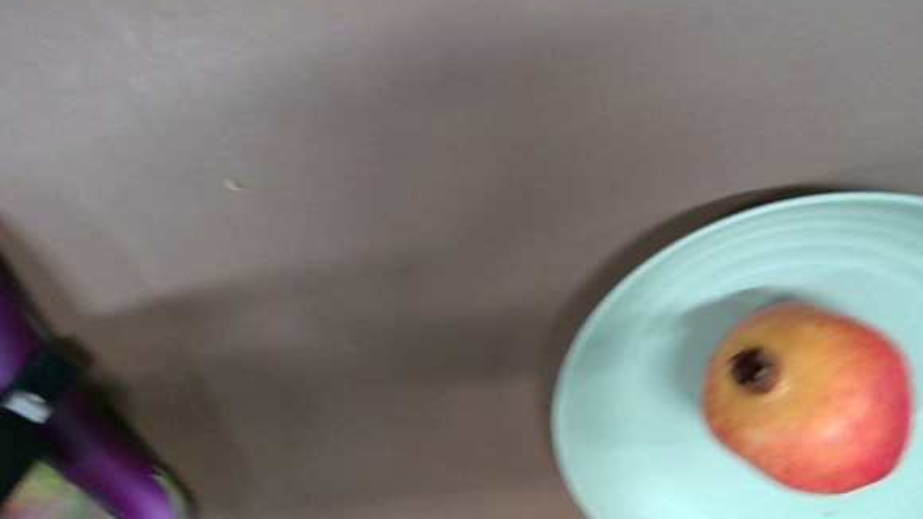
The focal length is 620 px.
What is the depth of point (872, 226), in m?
0.245
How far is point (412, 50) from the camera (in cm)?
24.8
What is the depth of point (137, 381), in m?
0.371
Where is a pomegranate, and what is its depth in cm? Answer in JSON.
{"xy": [809, 397], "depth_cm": 22.1}
